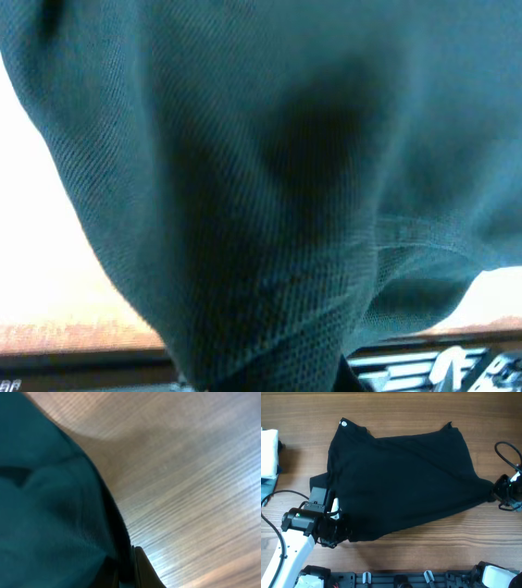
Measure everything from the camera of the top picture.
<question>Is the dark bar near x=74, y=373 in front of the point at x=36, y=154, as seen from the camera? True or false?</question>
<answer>false</answer>
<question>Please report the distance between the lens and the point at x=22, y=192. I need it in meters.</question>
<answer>Approximately 0.156 meters.</answer>
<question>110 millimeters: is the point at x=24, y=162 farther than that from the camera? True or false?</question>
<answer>true</answer>
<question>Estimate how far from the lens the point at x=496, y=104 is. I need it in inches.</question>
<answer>8.1 inches, roughly.</answer>
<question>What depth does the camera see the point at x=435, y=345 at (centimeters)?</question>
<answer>It's about 30.3 centimeters away.</answer>
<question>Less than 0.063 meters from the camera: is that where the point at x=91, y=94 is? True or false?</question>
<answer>false</answer>
